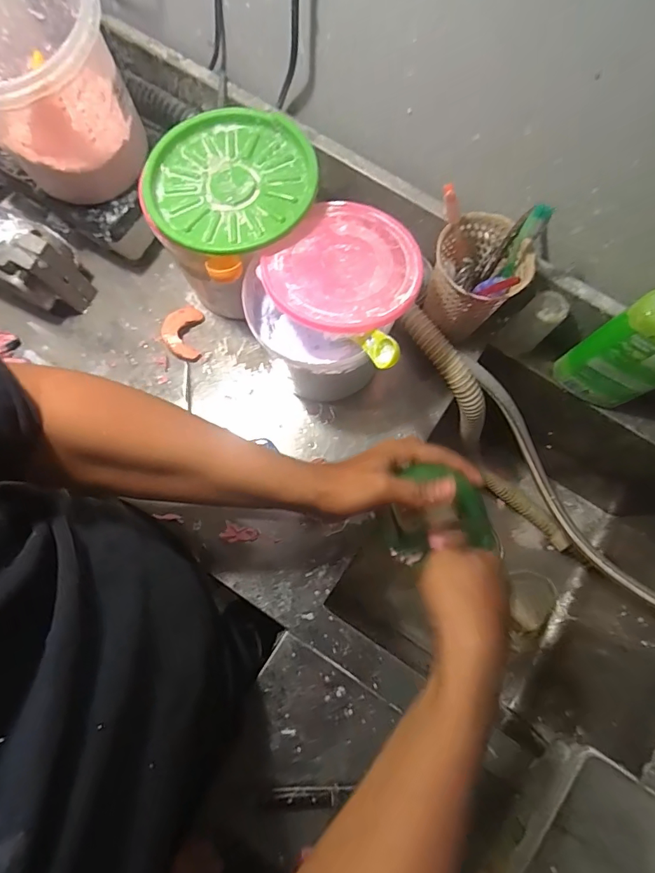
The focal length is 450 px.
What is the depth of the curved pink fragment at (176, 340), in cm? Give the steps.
Edges: (187, 305), (187, 362)
True span ≈ 7.6 cm
Apparent span = 362 - 305 = 57 px
Distance from the camera = focal length × true span / apparent span = 450 × 7.6 / 57 = 60.0 cm
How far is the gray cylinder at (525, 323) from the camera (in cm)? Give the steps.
Edges: (501, 351), (563, 296)
True span ≈ 10.3 cm
Apparent span = √((563 - 501)² + (351 - 296)²) = 83 px
Distance from the camera = focal length × true span / apparent span = 450 × 10.3 / 83 = 55.8 cm
